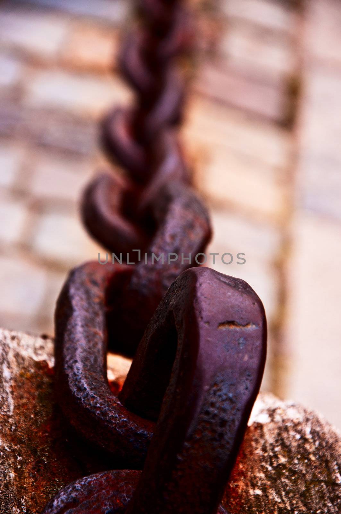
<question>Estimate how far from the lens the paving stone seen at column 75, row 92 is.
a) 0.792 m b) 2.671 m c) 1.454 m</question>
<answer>c) 1.454 m</answer>
